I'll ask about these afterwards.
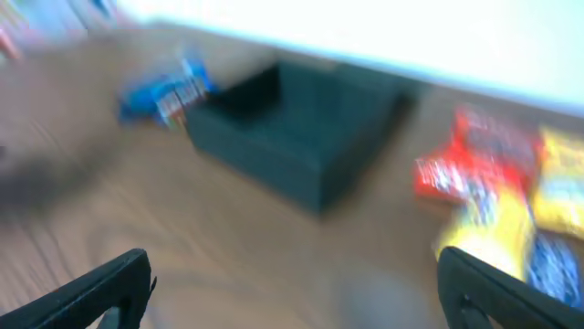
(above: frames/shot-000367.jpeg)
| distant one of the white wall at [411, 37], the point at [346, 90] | the white wall at [411, 37] |
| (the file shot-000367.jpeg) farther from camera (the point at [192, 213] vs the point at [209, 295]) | the point at [192, 213] |
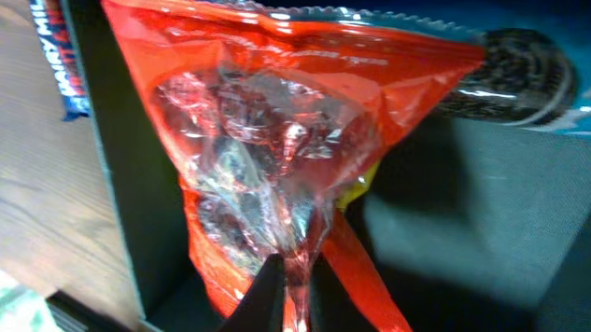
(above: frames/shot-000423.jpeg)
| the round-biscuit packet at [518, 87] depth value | 0.087 metres |
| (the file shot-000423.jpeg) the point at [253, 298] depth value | 0.064 metres |
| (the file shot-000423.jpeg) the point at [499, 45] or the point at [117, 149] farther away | the point at [117, 149] |
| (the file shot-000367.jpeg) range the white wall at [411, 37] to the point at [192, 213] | 0.532 metres |
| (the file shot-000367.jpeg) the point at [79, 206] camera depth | 0.331 metres |
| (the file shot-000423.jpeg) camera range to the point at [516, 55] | 0.084 metres |
